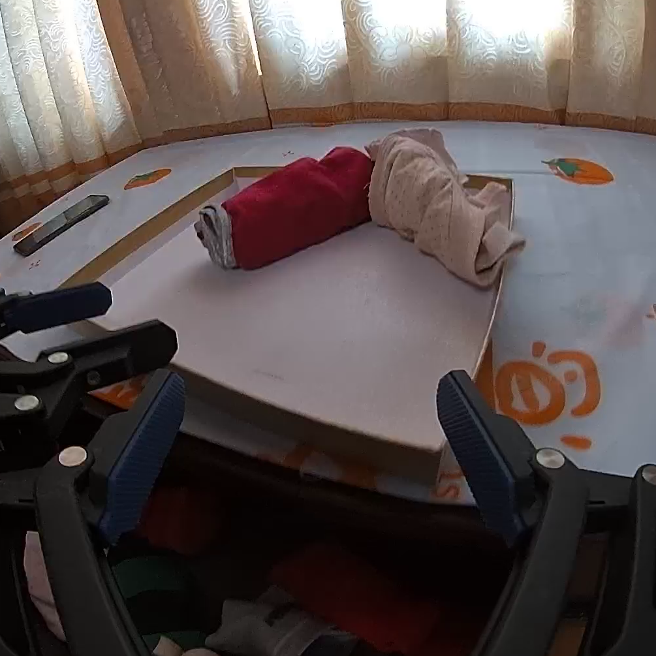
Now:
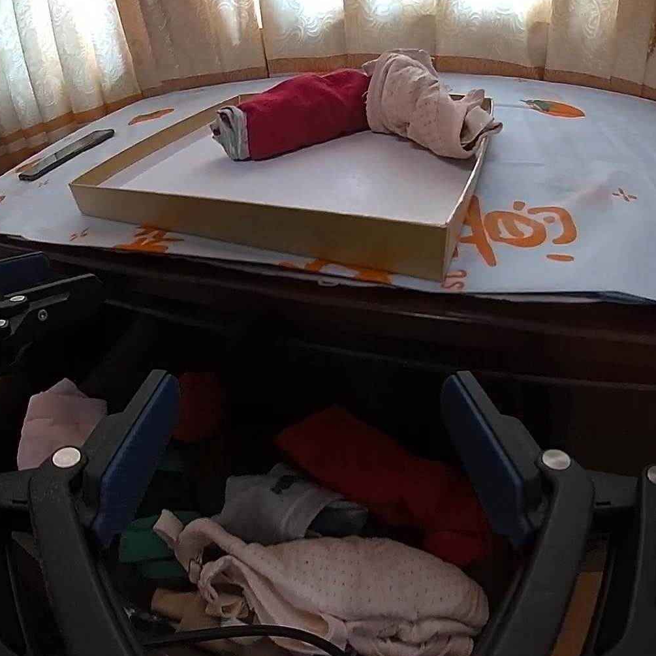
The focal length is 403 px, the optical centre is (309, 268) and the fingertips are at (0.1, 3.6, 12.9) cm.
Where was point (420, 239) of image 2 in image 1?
[409, 456]
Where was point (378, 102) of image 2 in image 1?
[381, 200]
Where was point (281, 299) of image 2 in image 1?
[260, 482]
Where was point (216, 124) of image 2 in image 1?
[200, 226]
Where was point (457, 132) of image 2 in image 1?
[473, 255]
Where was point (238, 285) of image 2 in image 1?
[214, 460]
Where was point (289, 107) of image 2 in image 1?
[280, 207]
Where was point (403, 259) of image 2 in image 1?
[392, 467]
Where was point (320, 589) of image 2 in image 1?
out of view
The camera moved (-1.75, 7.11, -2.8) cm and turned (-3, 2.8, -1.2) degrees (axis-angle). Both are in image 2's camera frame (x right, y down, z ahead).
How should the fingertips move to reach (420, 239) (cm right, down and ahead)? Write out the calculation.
In image 1: (409, 456)
Lens distortion: too large to triangulate
Estimated depth ≈ 16.0 cm
Right of the camera = (x - centre x) · depth / focal length = (420 - 309) · 16.0 / 403 = 4.4 cm
Down from the camera = (y - centre y) · depth / focal length = (239 - 268) · 16.0 / 403 = -1.2 cm
Offset = (right, down, depth) - fingertips = (4.4, -1.2, 16.0) - (0.1, 3.6, 12.9) = (4.3, -4.8, 3.1) cm
Is that point where the fingertips would close? no
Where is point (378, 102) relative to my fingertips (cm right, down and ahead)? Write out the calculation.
In image 1: (381, 200)
Lens distortion: too large to triangulate
Estimated depth ≈ 29.8 cm
Right of the camera ≈ 5.5 cm
Down from the camera ≈ -13.2 cm
Offset = (right, down, depth) - fingertips = (5.5, -13.2, 29.8) - (0.1, 3.6, 12.9) = (5.4, -16.8, 16.9) cm
Is that point where the fingertips would close? no
